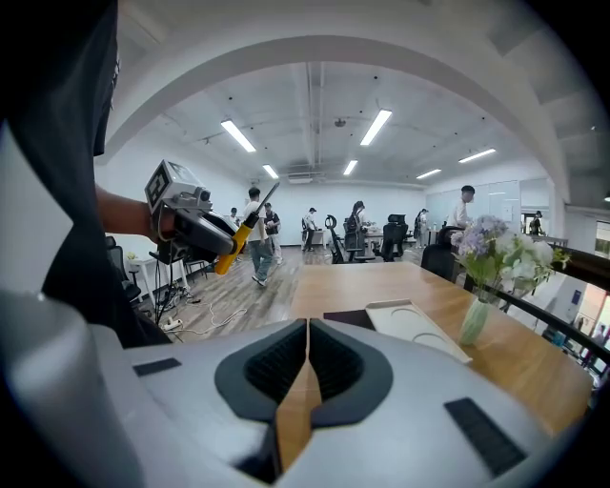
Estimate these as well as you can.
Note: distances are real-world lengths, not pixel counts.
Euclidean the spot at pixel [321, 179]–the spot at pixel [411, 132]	11 ft
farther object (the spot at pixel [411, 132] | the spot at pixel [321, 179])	the spot at pixel [321, 179]
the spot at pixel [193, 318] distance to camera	5 ft
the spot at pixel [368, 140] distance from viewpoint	8 ft
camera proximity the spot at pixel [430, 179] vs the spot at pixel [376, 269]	the spot at pixel [376, 269]
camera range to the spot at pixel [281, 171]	17 ft
